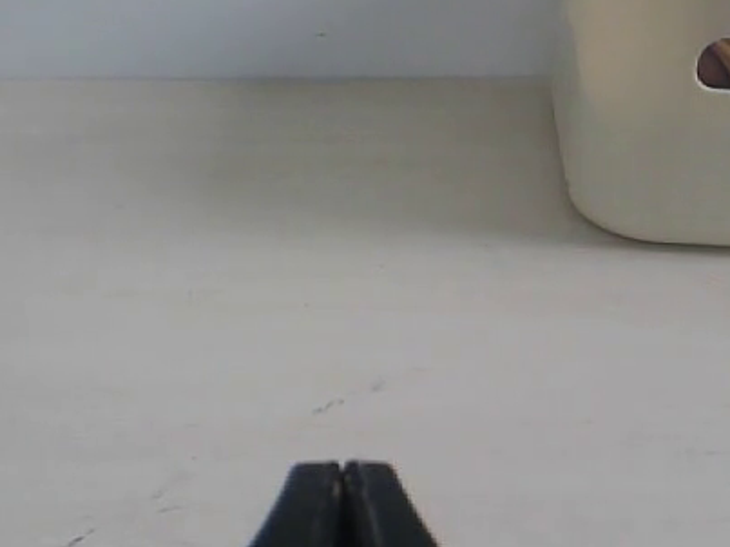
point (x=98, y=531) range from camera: 33 centimetres.
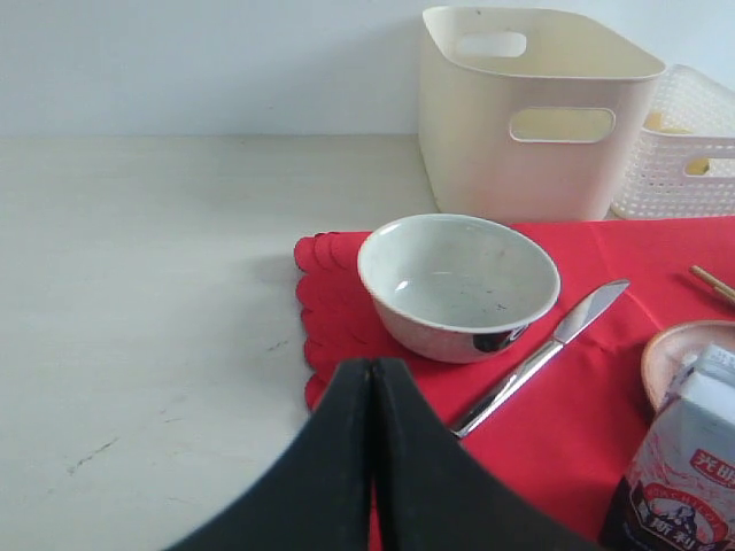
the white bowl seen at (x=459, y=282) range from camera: 40 centimetres.
